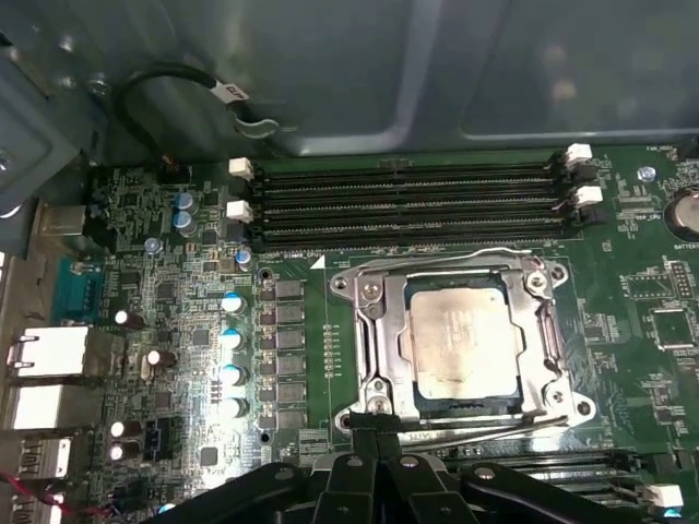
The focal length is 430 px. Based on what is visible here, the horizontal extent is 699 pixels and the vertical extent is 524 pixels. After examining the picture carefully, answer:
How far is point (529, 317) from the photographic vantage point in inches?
6.99

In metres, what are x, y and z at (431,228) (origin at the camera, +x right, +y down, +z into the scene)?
(0.037, -0.018, 0.193)

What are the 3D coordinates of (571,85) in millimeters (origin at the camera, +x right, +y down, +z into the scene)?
(89, -73, 170)

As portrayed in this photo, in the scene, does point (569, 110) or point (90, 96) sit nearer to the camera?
point (90, 96)

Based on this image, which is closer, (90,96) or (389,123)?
(90,96)

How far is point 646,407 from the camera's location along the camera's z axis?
0.173m

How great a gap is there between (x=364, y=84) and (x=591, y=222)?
10.9 centimetres

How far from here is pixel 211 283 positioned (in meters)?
0.188

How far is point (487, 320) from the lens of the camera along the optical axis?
0.176 m

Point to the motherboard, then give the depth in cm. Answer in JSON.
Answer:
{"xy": [165, 218], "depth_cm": 19.7}

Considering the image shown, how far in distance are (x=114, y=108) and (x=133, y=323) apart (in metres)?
0.084

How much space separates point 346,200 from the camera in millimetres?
195

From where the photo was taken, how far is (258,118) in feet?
0.606

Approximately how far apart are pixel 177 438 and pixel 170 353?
34mm

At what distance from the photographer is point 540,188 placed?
19.7 cm

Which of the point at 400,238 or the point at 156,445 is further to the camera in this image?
the point at 400,238

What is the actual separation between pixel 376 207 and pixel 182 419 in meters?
0.120

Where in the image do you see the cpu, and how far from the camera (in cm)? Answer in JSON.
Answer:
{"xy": [461, 333], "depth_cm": 17.4}

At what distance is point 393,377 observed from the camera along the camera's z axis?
0.171 metres
